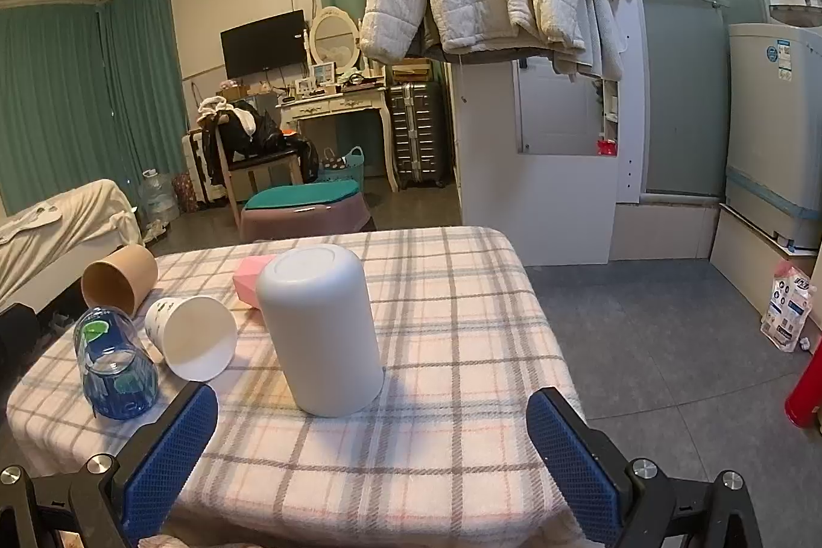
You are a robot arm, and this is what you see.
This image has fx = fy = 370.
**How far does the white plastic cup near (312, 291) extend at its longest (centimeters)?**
11.6 centimeters

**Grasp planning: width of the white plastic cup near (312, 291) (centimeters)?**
6.4 centimeters

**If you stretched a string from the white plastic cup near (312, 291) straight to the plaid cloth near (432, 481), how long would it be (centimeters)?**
13.0 centimeters

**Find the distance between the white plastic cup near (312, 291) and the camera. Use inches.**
8.1 inches

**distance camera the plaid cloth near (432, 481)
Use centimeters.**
18.8 centimeters

